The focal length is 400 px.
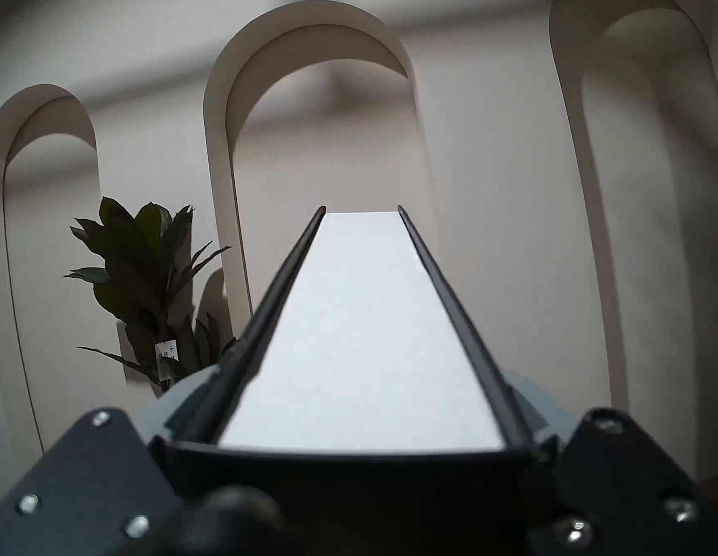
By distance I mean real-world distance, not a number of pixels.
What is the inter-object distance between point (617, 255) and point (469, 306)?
2.144 ft

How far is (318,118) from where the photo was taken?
1.557 meters

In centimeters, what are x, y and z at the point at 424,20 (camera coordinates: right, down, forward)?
(23.2, -90.8, 129.5)

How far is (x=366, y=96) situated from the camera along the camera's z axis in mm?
1524

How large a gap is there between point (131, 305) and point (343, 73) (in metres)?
1.171

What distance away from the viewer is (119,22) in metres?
1.437

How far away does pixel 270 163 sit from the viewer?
1598 mm

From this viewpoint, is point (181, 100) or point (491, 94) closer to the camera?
point (491, 94)

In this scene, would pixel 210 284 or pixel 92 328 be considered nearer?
pixel 210 284

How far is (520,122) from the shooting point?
128.6 centimetres

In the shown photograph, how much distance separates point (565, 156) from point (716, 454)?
4.788 ft

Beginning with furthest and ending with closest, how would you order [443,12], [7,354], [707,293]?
[7,354]
[707,293]
[443,12]

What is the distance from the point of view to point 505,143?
129.9 cm

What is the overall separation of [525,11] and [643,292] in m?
1.148

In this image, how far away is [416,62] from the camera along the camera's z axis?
1.311 meters

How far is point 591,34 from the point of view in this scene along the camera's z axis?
4.585 ft

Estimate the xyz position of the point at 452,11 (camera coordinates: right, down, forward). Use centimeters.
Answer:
(33.2, -94.1, 128.0)

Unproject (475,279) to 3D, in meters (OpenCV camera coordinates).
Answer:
(0.395, 0.009, 1.349)

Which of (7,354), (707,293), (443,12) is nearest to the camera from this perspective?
(443,12)

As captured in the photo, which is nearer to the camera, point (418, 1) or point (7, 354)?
point (418, 1)

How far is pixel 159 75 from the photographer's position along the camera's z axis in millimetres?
1429

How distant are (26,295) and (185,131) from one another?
123.9 centimetres

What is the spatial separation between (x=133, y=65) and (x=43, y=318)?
127.7 centimetres
